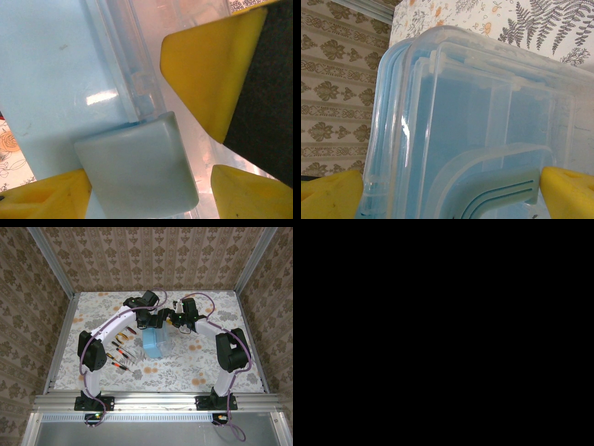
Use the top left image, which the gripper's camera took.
> How do I get my jaws over to the pale blue latch at (137,168)? Need all three directions. I need it in mm.
6 mm to the left, 14 mm up and 10 mm back, relative to the hand.
